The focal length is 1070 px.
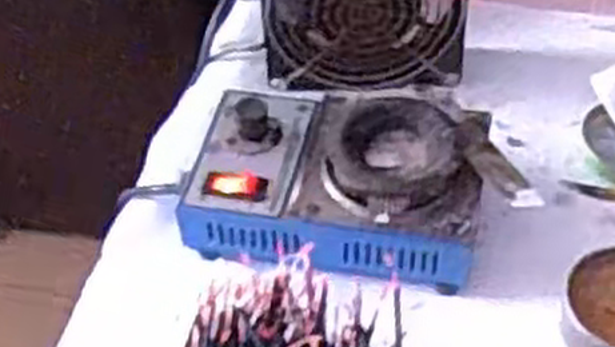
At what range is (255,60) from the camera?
2.176 feet

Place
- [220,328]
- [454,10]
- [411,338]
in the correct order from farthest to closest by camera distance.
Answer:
[454,10] > [411,338] > [220,328]

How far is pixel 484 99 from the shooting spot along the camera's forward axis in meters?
0.64

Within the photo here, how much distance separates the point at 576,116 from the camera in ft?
2.04

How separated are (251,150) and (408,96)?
0.09 metres

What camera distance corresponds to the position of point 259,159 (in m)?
0.56

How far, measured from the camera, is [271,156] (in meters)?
0.56

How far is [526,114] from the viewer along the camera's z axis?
24.78 inches

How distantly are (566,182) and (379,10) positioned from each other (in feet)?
0.48

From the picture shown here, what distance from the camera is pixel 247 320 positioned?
0.47 meters

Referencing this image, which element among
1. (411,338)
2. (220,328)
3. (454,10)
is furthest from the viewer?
(454,10)

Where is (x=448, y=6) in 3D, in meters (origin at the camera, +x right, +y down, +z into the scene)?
(0.083, -0.098, 0.620)

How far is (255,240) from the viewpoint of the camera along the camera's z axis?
0.53 meters

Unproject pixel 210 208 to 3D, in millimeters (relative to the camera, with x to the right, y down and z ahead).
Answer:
(-49, 18, 544)

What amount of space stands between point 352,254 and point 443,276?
47mm

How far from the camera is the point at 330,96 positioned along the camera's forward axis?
0.58 metres

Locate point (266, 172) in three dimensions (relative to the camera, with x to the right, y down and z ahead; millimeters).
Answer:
(-21, 0, 554)

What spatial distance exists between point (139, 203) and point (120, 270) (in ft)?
0.15

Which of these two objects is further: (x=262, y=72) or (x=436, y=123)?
(x=262, y=72)

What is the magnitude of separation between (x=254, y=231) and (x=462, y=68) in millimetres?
193

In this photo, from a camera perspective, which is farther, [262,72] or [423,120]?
[262,72]
